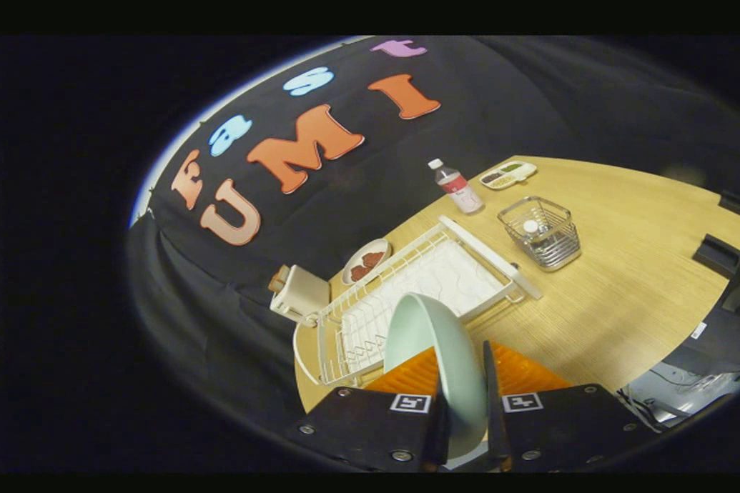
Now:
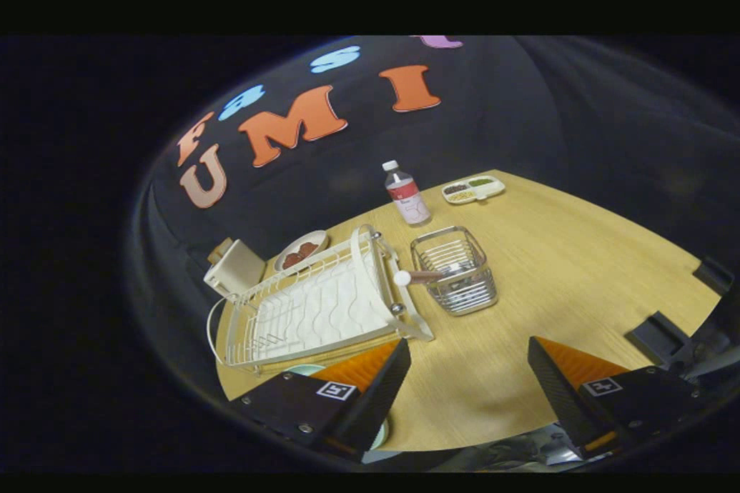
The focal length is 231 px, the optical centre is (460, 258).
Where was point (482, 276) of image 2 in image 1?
[565, 231]
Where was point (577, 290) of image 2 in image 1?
[636, 231]
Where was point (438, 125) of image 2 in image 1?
[448, 125]
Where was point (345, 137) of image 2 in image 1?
[366, 150]
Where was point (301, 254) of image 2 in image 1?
[367, 264]
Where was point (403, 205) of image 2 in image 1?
[459, 196]
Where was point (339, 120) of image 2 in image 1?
[354, 135]
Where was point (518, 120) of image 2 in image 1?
[520, 106]
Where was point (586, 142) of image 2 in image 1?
[586, 113]
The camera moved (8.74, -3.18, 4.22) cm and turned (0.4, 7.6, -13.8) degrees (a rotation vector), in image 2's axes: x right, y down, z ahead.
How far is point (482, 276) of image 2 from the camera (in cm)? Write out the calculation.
In image 1: (565, 231)
Lens distortion: too large to triangulate
Depth ≈ 25.5 cm
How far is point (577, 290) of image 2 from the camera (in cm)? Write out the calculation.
In image 1: (636, 231)
Lens distortion: too large to triangulate
Depth ≈ 27.5 cm
